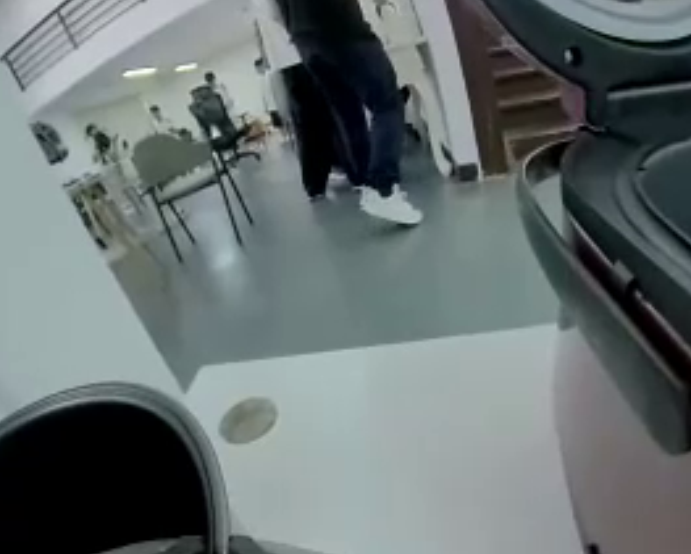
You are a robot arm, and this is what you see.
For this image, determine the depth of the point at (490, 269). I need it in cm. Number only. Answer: 153.5
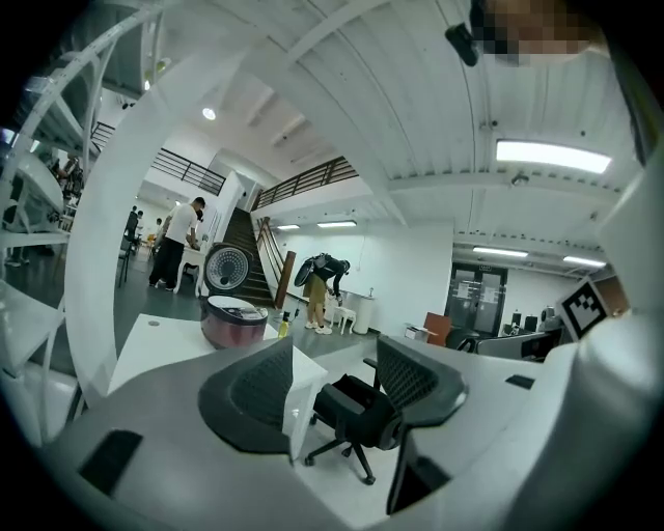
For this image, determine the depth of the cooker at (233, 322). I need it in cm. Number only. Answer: 50.7
